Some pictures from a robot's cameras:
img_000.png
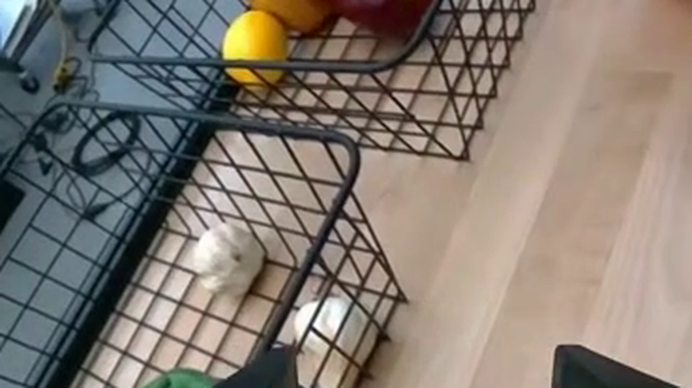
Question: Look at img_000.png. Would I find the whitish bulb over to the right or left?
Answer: left

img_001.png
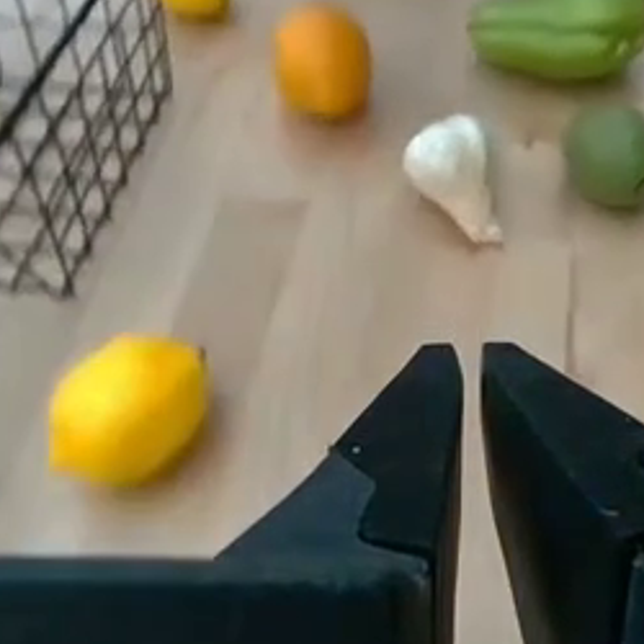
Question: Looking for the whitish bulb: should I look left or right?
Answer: right

